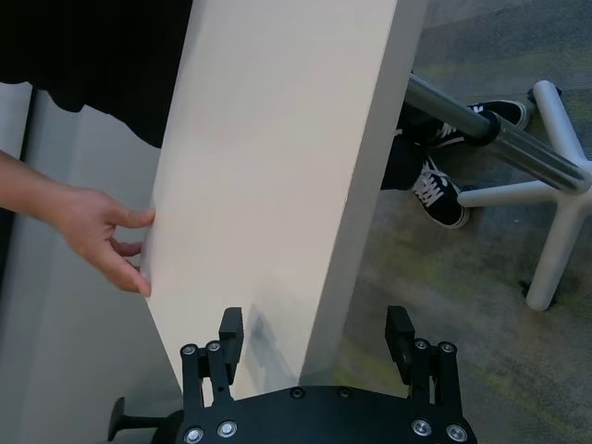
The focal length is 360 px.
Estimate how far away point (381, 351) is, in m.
1.09
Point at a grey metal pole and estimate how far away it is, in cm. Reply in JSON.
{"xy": [514, 145], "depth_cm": 50.4}
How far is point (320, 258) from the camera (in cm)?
14.3
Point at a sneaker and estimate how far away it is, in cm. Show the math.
Pixel: (435, 189)
Edges: (421, 172), (462, 226)
Size in the image = √((462 - 421)² + (226 - 172)²) = 68 px
Real size ≈ 17.4 cm
Depth = focal length × real size / size in the image = 360 × 17.4 / 68 = 92.1 cm
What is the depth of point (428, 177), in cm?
95.5
